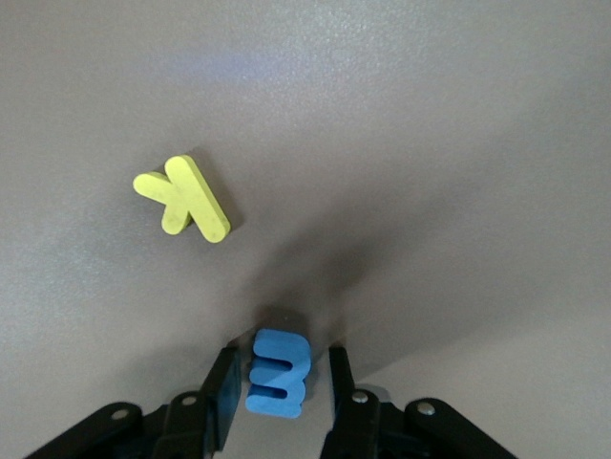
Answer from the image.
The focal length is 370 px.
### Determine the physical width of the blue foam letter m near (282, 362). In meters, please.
Approximately 0.022 m

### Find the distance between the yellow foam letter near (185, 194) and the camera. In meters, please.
Approximately 0.131 m

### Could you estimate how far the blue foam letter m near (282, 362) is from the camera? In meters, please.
Approximately 0.155 m

